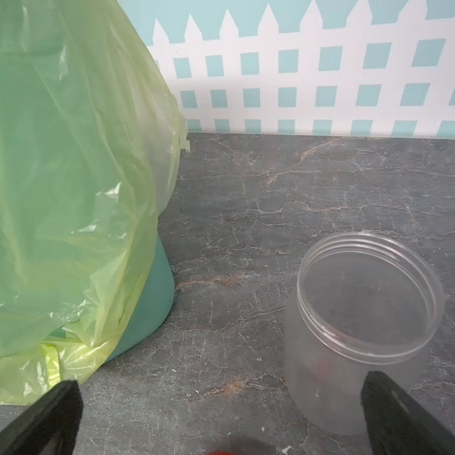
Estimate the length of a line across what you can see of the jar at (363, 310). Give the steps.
Physical size ≈ 12.8 cm
Endpoints: (326, 430), (387, 238)
Apparent size = √((387 − 326)² + (430 − 238)²) = 201 px
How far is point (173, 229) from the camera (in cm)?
36.9
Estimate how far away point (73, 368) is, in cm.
19.6
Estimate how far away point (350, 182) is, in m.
0.369
